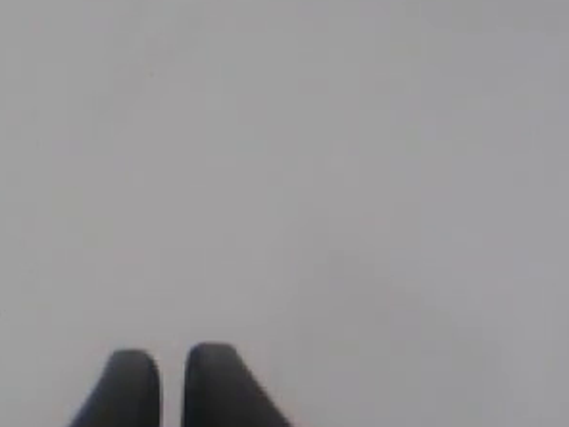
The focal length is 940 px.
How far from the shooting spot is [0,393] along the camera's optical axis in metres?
0.677

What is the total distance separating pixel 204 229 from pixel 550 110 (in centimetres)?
28.6

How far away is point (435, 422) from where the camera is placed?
0.788 metres

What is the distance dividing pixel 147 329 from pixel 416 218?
22.9 cm

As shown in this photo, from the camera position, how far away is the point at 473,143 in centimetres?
76.4

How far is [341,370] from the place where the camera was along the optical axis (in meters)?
0.759

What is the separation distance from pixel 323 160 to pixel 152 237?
145 millimetres

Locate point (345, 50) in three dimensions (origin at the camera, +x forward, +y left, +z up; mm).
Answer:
(738, -46, 125)

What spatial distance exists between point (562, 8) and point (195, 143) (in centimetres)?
30.1

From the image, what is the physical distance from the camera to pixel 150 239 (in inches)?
28.00

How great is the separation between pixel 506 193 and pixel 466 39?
0.125 metres

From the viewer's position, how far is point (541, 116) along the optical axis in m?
0.770

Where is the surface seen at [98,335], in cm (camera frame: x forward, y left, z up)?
(70.2, 13.9, -9.2)

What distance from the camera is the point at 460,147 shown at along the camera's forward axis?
762 millimetres

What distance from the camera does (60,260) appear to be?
69.4 cm

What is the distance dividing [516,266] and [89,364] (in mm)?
348

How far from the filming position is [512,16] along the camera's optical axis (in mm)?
757

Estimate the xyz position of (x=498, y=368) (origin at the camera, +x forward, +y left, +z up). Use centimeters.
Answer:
(79.7, -17.1, -12.5)
